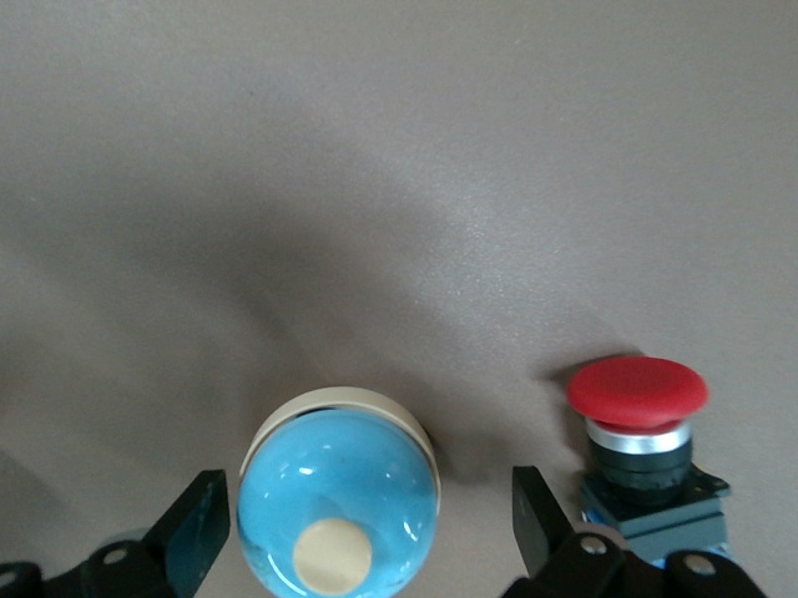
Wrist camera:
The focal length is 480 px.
<question>If this image were rotated 180 degrees, on which side of the glossy blue dome would the red push button at x=644, y=393 be, right or left?</question>
<answer>left</answer>
<question>From the camera's view, which side of the red push button at x=644, y=393 should I push, right or left, to slide it toward the glossy blue dome?</question>
<answer>right</answer>
